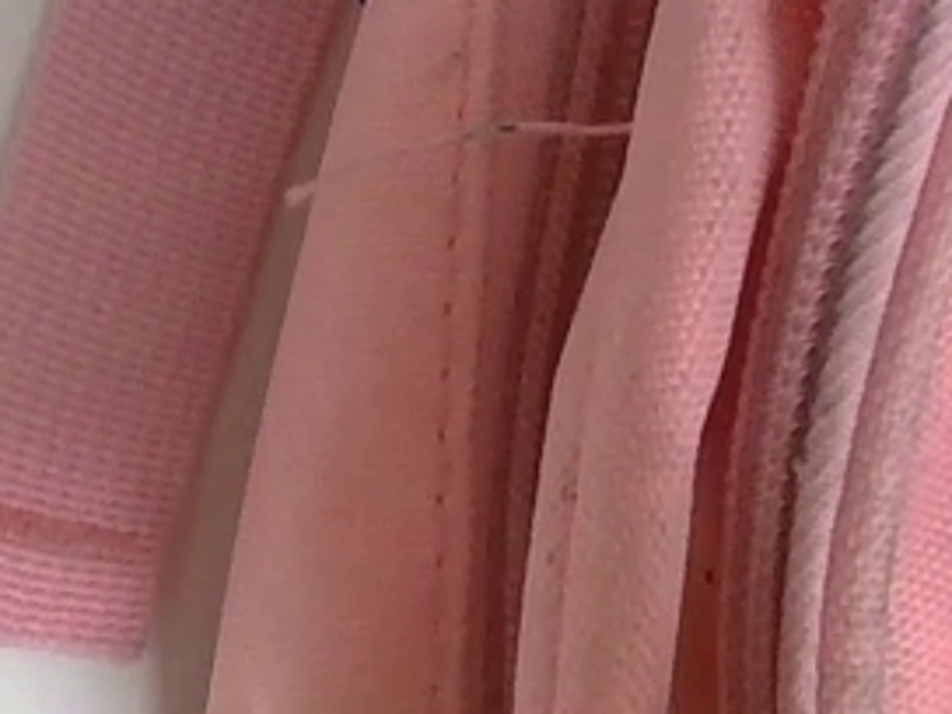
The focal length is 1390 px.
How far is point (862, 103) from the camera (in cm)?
8.7
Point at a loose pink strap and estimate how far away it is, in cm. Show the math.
Pixel: (117, 201)
Endpoints: (38, 62), (293, 149)
Span in the image = √((293 − 38)² + (149 − 62)²) = 269 px
Physical span ≈ 2.5 cm
Depth = focal length × physical span ÷ span in the image = 1390 × 2.5 ÷ 269 = 12.9 cm
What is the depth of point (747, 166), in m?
0.086
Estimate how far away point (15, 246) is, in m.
0.123
